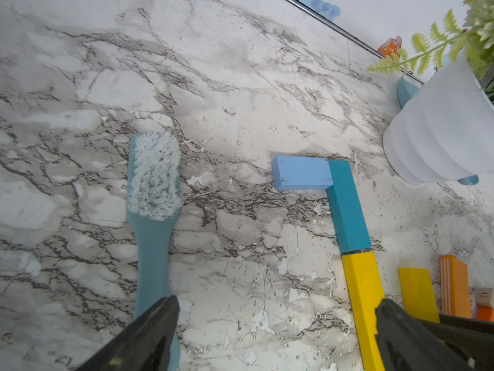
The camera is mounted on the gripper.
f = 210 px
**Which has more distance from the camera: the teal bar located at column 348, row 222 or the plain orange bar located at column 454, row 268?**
plain orange bar

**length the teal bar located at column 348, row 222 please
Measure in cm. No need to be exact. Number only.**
9

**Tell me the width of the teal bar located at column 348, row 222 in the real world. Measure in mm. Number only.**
31

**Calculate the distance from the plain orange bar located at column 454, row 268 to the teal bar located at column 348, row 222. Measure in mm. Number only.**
146

